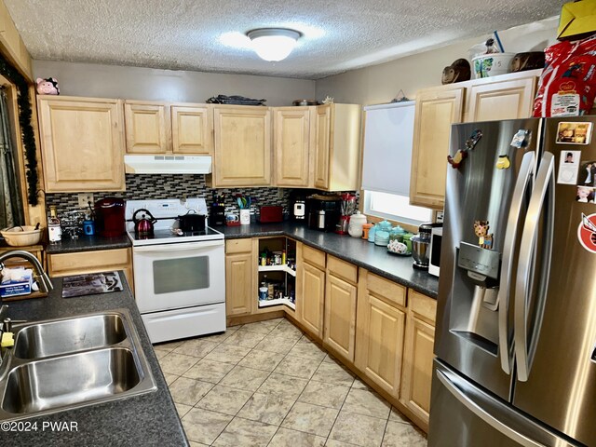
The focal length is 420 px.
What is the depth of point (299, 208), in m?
4.203
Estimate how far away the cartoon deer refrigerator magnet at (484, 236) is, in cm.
167.1
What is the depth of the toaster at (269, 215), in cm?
427.7
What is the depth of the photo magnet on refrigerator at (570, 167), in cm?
138.3
